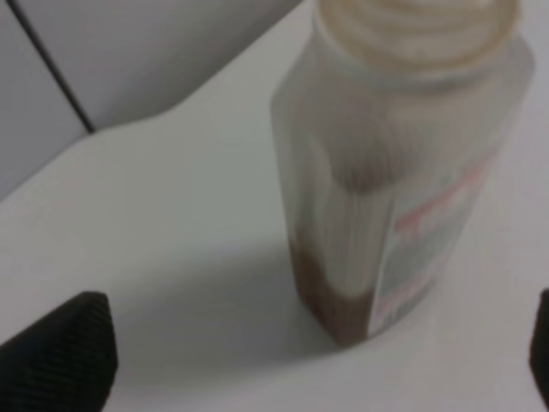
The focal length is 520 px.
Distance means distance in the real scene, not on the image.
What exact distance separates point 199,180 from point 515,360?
5.46 inches

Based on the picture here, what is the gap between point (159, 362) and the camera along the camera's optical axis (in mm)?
184

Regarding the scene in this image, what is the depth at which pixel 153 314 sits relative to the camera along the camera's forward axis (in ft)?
0.635

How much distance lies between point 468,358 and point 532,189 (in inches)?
2.94

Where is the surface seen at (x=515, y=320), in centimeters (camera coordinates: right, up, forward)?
(8.6, -4.2, 18.7)

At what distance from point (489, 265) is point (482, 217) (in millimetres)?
21

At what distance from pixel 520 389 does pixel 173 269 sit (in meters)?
0.129

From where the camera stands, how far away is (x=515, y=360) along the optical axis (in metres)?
0.180

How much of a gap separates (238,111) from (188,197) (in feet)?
0.170

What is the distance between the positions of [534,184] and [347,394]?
0.370ft

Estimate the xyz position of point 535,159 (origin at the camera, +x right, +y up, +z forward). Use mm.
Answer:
(108, 18, 218)

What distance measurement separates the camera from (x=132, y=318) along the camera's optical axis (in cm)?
19.3

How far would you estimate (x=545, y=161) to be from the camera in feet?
0.710

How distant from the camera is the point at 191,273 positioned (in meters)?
0.202

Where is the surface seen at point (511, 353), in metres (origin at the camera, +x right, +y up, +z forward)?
(0.082, -0.052, 0.181)

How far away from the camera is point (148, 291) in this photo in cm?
19.9

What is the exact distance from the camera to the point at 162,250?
208mm

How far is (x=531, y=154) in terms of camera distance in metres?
0.219
